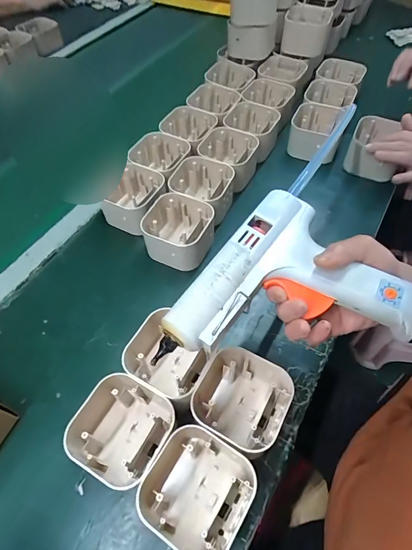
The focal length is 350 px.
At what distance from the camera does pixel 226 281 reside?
0.281 m

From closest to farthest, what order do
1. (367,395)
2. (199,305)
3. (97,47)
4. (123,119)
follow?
(199,305) < (367,395) < (97,47) < (123,119)

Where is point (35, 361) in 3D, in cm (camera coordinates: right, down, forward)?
(-20.9, 10.6, 42.3)

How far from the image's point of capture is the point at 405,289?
27.8 centimetres

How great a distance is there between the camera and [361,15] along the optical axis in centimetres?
84.2

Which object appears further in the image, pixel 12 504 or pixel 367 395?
pixel 367 395

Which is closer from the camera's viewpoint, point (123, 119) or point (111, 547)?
point (111, 547)

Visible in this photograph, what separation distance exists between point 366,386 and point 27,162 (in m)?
0.906

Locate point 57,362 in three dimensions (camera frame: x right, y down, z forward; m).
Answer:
(-0.180, 0.106, 0.419)

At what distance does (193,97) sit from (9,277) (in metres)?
0.439

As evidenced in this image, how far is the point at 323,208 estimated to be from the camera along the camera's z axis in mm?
561

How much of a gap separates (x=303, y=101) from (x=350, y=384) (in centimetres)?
50.5

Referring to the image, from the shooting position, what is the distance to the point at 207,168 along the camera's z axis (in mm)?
562

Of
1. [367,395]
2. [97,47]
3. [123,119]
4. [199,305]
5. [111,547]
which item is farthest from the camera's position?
[123,119]

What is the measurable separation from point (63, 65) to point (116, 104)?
13.9 cm

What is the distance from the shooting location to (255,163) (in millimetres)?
600

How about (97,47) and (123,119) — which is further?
(123,119)

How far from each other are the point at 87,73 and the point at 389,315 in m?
0.856

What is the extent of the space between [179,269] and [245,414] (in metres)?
0.215

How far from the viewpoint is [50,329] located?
1.455 ft

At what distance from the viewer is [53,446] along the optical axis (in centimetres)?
37.3

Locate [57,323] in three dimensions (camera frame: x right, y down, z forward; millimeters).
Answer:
(-193, 63, 449)

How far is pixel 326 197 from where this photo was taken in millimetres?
570
